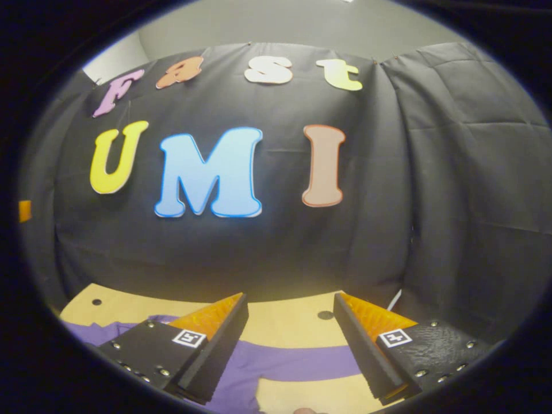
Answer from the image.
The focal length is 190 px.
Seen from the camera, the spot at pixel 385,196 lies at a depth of 24.2 in.
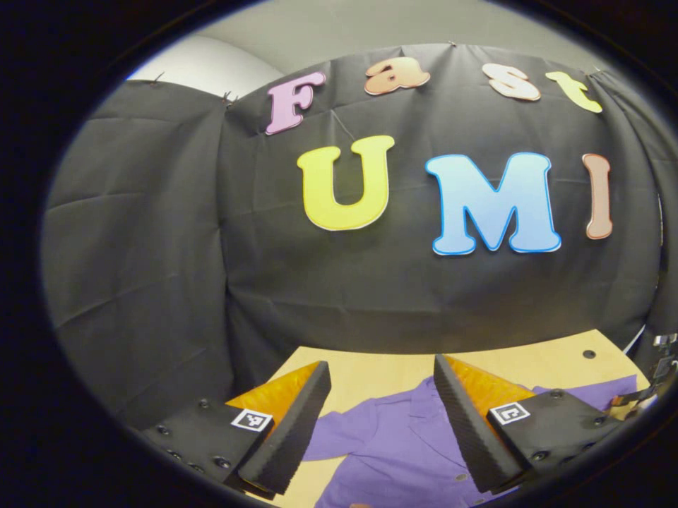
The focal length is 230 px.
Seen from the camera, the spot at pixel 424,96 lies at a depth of 21.6 in.
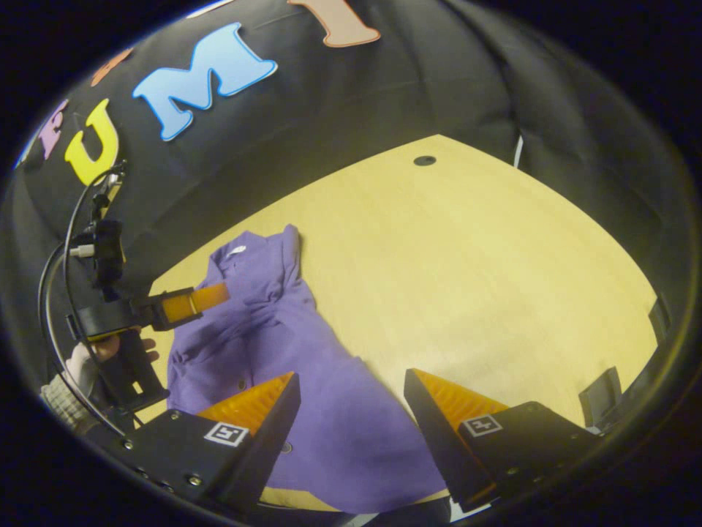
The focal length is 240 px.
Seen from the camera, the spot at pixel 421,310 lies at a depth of 10.6 in.
